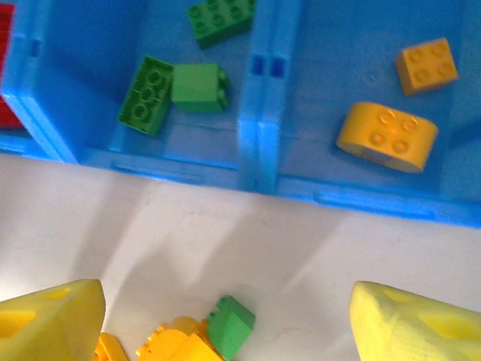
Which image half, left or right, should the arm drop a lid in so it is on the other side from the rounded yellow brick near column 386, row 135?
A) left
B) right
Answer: A) left
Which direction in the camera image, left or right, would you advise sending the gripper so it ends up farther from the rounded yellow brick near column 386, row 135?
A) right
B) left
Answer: B) left
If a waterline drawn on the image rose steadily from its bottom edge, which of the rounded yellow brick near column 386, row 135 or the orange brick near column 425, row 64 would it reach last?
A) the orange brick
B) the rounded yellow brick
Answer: A) the orange brick
